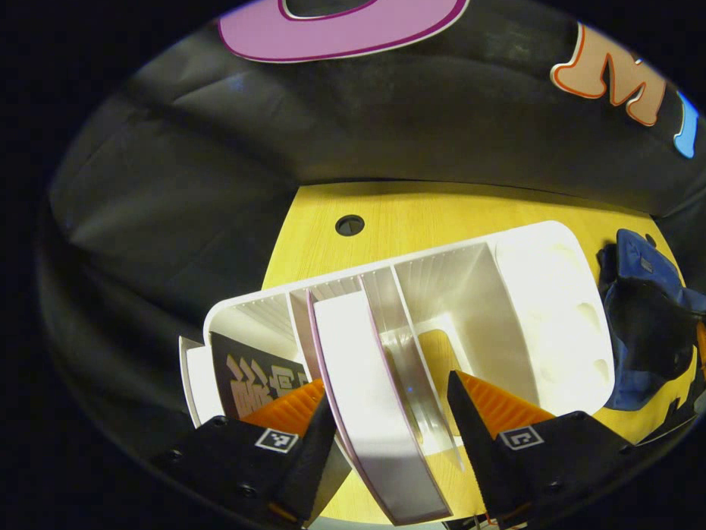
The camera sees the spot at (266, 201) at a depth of 0.470 meters.
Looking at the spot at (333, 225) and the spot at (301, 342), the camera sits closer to the spot at (301, 342).
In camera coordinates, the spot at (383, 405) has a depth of 0.091 meters.
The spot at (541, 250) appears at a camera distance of 0.161 meters.
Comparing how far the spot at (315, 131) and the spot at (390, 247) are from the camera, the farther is the spot at (390, 247).
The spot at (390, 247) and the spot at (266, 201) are 0.276 meters apart.
